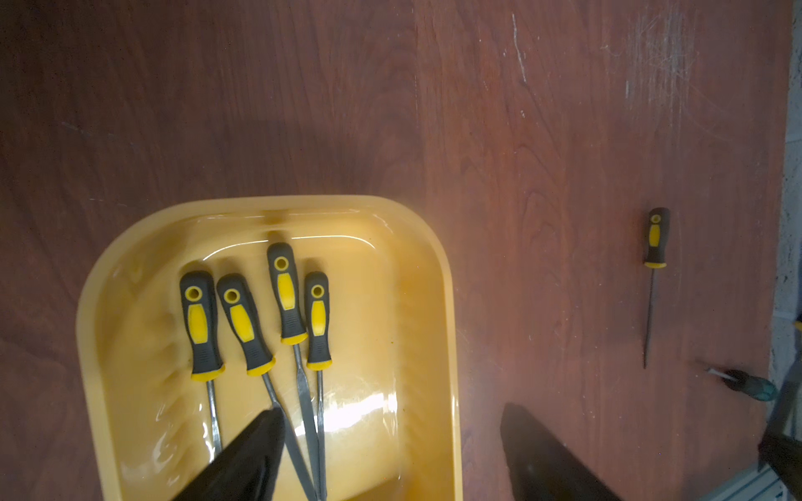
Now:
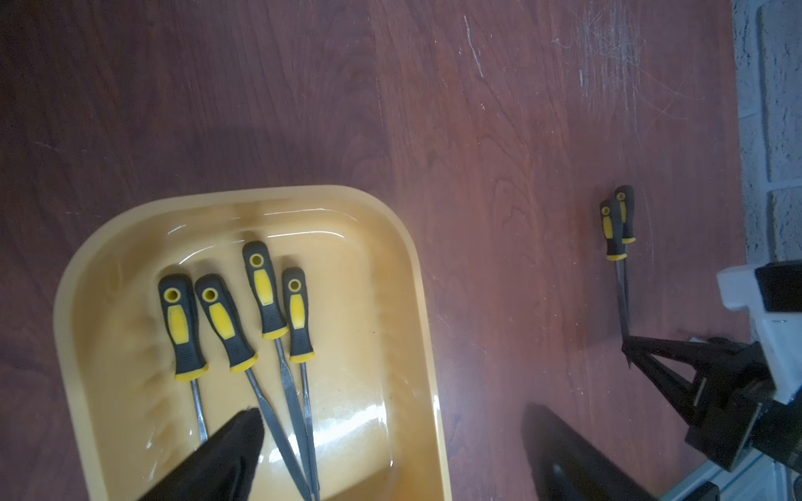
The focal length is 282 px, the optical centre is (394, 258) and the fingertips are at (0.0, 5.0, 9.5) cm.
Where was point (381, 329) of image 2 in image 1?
[401, 340]
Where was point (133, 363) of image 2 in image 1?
[151, 361]
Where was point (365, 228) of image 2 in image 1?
[392, 236]
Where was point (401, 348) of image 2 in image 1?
[420, 363]
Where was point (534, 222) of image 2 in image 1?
[564, 239]
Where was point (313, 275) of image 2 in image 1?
[336, 280]
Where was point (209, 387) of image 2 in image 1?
[225, 387]
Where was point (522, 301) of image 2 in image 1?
[543, 320]
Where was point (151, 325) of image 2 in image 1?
[170, 322]
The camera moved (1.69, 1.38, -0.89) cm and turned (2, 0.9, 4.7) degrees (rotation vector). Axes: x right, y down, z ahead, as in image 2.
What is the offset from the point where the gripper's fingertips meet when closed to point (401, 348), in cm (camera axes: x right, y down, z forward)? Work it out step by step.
Same point in image 1: (420, 363)
Lens distortion: small
Without the rotation = (420, 363) rotated by (-2, -0.9, -4.7) degrees = (425, 372)
Disparity in x = 425 - 401 = 24 px
Pixels from centre = 425 - 394 = 31 px
Depth = (focal length * move right - pixels from centre * move ahead) / disparity = (282 * 1.69 - 31 * (-0.89)) / 24 = (476.58 - (-27.59)) / 24 = 504.17 / 24 = 21.0 cm
Right of the camera ≈ 0.5 cm
Down from the camera ≈ 6.3 cm
From the fingertips = (right, down, depth) - fingertips = (0.5, 6.3, 21.0) - (0.0, 5.0, 9.5) = (0.5, 1.3, 11.5) cm
Between the fingers? no
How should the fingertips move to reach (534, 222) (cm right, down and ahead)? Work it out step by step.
Same point in image 1: (564, 239)
Lens distortion: small
Without the rotation = (564, 239) rotated by (-2, -0.9, -4.7) degrees = (556, 235)
Disparity in x = 556 - 534 = 22 px
Pixels from centre = 556 - 394 = 162 px
Depth = (focal length * move right - pixels from centre * move ahead) / disparity = (282 * 1.69 - 162 * (-0.89)) / 22 = (476.58 - (-144.18)) / 22 = 620.76 / 22 = 28.2 cm
Right of the camera ≈ 14.1 cm
Down from the camera ≈ -3.4 cm
From the fingertips = (right, down, depth) - fingertips = (14.1, -3.4, 28.2) - (0.0, 5.0, 9.5) = (14.1, -8.4, 18.7) cm
Between the fingers? no
